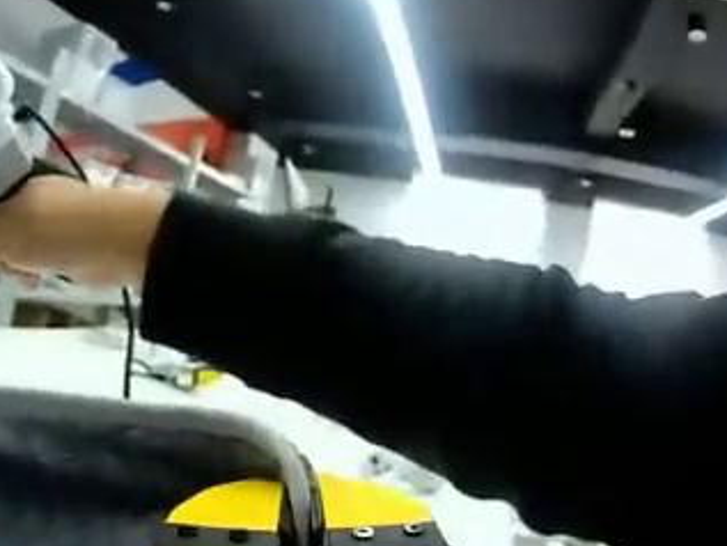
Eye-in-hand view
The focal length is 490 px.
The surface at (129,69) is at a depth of 11.4 ft.
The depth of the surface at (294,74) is 12.4 ft.
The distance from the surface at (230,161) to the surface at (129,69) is 5.4 ft.
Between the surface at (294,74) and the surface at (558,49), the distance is 7.0 ft.
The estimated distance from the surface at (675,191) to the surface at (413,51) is 12.1 ft.
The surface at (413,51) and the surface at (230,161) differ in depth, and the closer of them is the surface at (413,51).
